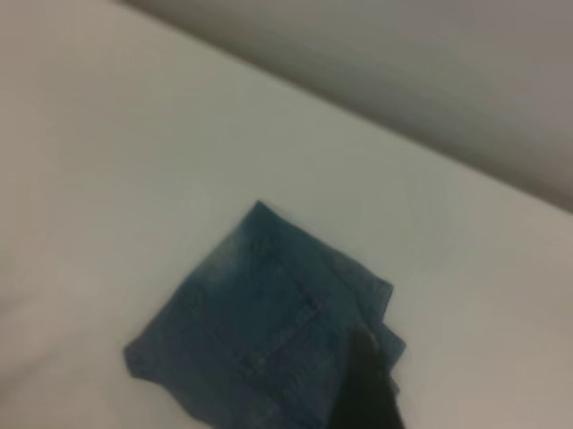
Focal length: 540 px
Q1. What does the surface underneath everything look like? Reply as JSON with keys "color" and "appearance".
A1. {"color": "pale beige-grey", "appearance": "plain and smooth"}

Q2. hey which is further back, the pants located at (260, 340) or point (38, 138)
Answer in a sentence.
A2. Checking the pants located at (260, 340) against point (38, 138), the farther from the camera turns out to be point (38, 138).

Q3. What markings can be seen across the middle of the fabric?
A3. Faint seam-like or crease lines

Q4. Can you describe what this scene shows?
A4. A piece of folded dark blue fabric, possibly a garment, lies on a plain pale surface. A blurry dark shape, probably part of the gripper, reaches in from the bottom edge. The whole picture is soft and a bit dim.

